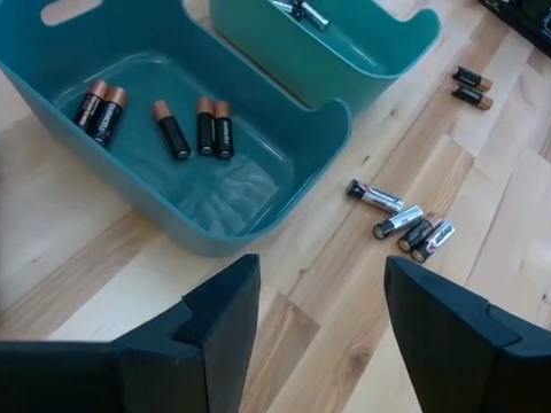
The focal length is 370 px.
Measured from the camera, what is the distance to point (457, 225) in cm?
34.5

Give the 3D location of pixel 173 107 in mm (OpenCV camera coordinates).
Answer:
(-82, -81, 307)

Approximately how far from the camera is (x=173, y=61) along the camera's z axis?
0.321 metres

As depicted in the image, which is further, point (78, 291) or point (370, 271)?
point (370, 271)

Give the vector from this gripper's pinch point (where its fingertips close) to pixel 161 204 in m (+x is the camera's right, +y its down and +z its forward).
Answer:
(-0.075, -0.021, 0.092)

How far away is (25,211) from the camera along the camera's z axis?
24.5 cm

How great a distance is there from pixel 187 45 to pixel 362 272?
23.2 centimetres

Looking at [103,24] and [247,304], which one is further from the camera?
[103,24]

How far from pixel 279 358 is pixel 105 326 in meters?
0.113

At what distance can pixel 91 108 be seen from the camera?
10.85 inches

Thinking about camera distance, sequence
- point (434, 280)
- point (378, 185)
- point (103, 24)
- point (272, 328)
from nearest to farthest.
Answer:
1. point (434, 280)
2. point (272, 328)
3. point (103, 24)
4. point (378, 185)

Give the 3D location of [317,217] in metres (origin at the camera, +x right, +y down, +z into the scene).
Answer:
(0.035, 0.009, 0.306)

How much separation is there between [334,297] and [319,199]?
0.083 metres

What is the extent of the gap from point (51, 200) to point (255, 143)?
15.4cm

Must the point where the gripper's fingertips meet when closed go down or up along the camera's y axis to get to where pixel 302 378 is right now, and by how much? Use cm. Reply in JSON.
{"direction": "down", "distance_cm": 9.5}

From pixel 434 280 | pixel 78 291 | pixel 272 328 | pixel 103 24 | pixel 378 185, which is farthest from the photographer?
pixel 378 185

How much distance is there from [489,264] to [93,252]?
1.087 ft

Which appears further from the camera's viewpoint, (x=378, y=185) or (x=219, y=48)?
(x=378, y=185)

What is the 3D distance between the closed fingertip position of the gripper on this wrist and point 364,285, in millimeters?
195

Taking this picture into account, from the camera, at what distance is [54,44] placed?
0.256 m

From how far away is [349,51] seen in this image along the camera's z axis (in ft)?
1.330

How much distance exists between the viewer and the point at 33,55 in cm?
24.7

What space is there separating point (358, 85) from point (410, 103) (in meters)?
0.138

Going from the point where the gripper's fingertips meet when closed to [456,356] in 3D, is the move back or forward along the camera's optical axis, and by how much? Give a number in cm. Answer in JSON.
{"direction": "back", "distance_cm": 4.1}

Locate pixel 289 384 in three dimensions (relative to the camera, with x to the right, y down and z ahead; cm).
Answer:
(1.0, 11.9, 24.4)

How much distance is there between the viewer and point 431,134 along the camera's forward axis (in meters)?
0.389

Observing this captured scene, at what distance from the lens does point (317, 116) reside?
27.7 cm
